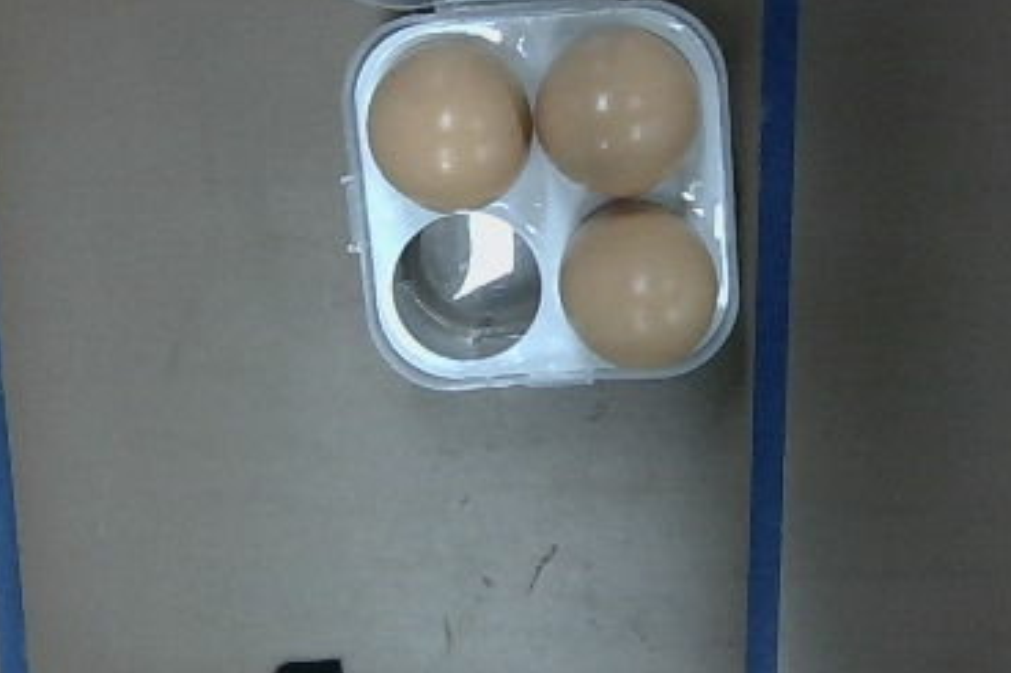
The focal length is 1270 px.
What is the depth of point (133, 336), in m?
0.386
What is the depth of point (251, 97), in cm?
37.2
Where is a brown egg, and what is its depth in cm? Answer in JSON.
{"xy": [635, 273], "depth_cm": 32.1}
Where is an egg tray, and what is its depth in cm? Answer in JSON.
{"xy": [545, 204], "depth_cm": 34.3}
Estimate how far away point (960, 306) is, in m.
0.378
